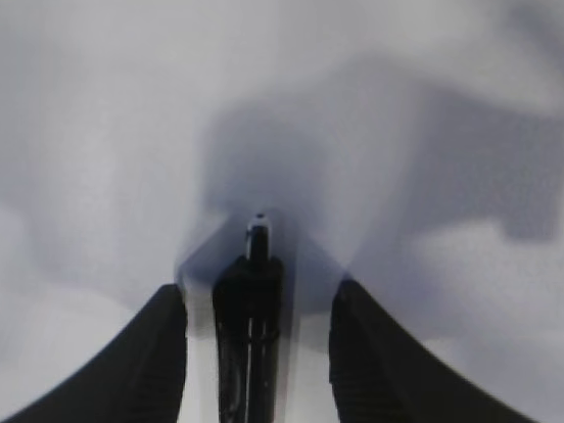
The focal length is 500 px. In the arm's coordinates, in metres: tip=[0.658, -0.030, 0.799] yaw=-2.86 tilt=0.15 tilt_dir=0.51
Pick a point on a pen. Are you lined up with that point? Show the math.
Pen: at (249, 349)
Going straight down, the gripper lands at: (254, 296)
Error right in the image ≈ 0.001 m
Error up in the image ≈ -0.009 m
Image right, in the arm's axes = (cos(yaw), sin(yaw)) = (cos(-2.86), sin(-2.86)) = (-0.961, -0.278)
Image up, in the arm's axes = (-sin(yaw), cos(yaw)) = (0.278, -0.961)
Move = error right × image right + error up × image up = 0.001 × (-0.961, -0.278) + (-0.009) × (0.278, -0.961) = (-0.003, 0.008) m
Goal = tip + move = (0.658, -0.030) + (-0.003, 0.008) = (0.655, -0.022) m
Distance to move = √((-0.003)² + 0.008²) = 0.009 m
Lined up (within 0.02 m)? 0.009 < 0.02, so yes
